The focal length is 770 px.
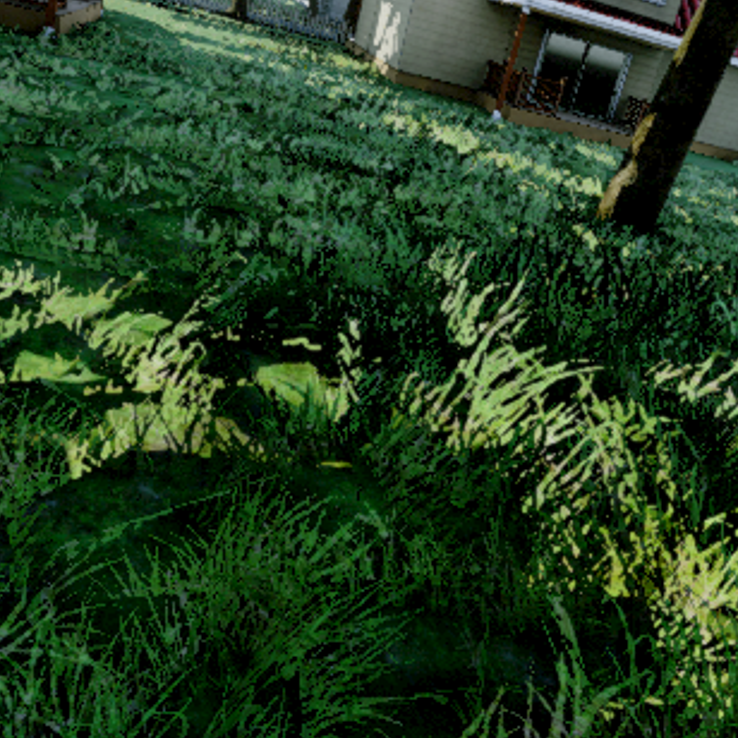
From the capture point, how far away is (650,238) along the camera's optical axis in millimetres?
9291

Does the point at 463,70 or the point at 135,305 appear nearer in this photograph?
the point at 135,305

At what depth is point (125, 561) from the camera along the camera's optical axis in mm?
2734

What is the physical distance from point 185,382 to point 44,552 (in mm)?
1159

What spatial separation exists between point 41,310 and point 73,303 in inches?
8.4

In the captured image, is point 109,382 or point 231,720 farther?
point 109,382

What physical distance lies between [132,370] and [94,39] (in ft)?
38.7

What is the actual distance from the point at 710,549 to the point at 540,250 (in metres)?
4.40

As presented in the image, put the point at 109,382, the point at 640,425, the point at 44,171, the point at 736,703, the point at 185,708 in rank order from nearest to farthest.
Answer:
the point at 185,708
the point at 736,703
the point at 109,382
the point at 640,425
the point at 44,171

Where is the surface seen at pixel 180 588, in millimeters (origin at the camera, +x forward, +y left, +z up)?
(2605, 567, -657)

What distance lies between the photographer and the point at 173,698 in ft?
8.07

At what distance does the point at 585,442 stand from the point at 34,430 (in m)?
2.50

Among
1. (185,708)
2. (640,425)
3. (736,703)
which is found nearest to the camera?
(185,708)

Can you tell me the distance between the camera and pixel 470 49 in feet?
67.8

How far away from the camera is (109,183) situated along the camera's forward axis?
21.0ft

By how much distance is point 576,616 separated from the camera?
121 inches

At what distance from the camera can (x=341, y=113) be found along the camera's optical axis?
42.4ft

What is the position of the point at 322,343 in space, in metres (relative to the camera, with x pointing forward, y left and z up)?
(4.70, 0.26, 0.18)

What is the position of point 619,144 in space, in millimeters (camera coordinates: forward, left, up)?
(19666, -6859, 6151)

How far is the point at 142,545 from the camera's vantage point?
298 cm

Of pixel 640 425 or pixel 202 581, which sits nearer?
pixel 202 581

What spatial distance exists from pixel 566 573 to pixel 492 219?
6.13 metres

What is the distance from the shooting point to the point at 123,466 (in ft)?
10.9
